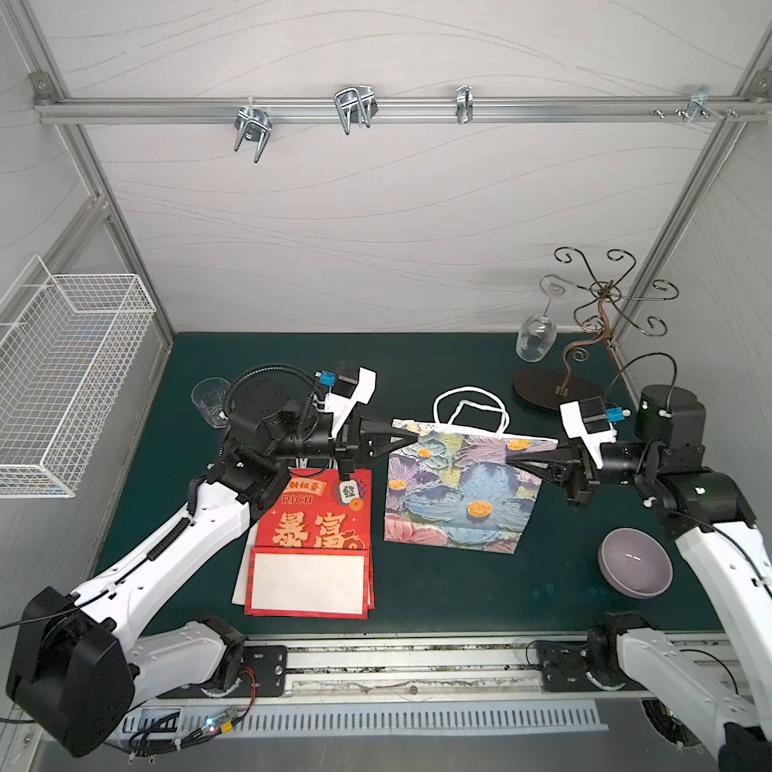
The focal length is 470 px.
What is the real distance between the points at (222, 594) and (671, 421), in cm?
73.3
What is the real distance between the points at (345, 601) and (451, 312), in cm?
72.2
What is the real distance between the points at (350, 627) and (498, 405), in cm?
50.4
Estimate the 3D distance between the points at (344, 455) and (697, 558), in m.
0.390
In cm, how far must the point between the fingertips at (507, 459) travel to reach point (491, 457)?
2.2
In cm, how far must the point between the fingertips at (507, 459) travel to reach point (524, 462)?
2.3
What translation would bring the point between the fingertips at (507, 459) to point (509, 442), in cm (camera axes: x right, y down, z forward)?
-0.5, -2.6, -3.0
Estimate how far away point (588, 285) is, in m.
0.878
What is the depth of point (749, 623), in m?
0.431
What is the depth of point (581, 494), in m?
0.568
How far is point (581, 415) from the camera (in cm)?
52.8
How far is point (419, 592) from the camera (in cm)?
82.6
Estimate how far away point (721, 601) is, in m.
0.463
